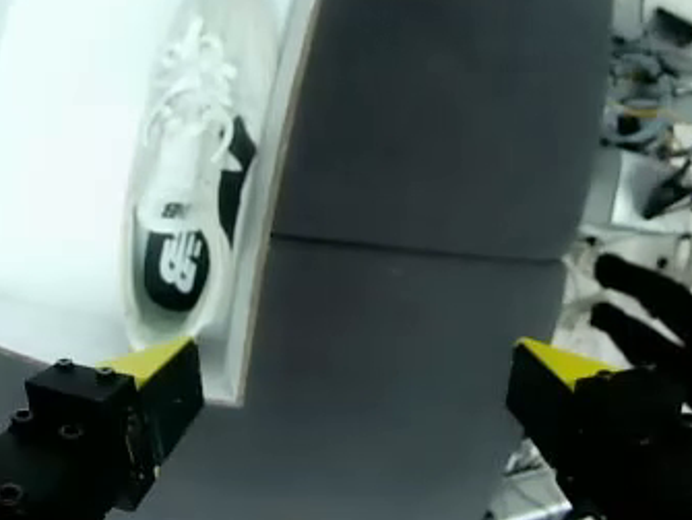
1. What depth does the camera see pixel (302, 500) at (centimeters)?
It's about 49.8 centimeters away.
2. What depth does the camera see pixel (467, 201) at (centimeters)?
It's about 42.6 centimeters away.
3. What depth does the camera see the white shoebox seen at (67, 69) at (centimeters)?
It's about 30.1 centimeters away.
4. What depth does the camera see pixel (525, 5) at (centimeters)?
It's about 37.7 centimeters away.
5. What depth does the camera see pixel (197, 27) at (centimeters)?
It's about 26.0 centimeters away.
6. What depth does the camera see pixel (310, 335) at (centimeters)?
It's about 43.0 centimeters away.
